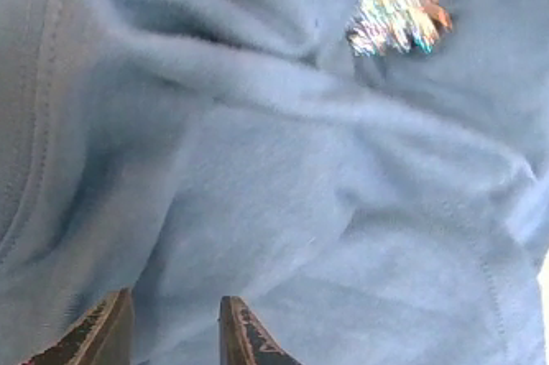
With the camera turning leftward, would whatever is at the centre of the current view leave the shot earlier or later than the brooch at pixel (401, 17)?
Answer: Later.
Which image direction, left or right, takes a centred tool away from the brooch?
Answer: Left.
